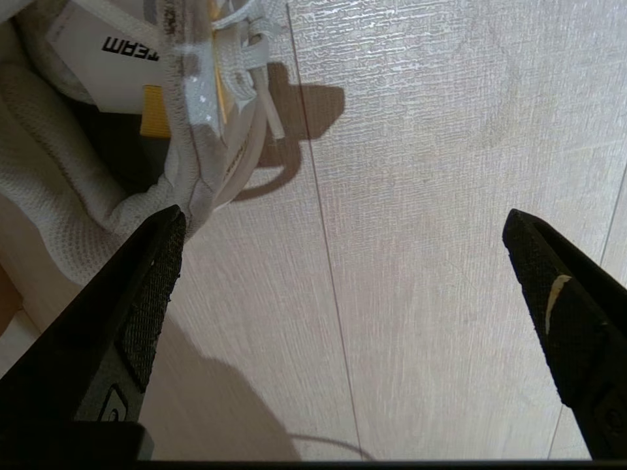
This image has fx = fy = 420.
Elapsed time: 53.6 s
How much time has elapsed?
53.6 s

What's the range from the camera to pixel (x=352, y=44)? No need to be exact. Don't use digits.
Eight inches.

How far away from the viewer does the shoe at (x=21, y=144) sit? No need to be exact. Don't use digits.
Five inches.

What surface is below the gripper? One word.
Floor

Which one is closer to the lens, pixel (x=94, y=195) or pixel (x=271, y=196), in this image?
Pixel (x=94, y=195).

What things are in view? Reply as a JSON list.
["white shoe with laces", "black gripper fingers", "light wood-look floor"]

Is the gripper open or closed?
The gripper is open.

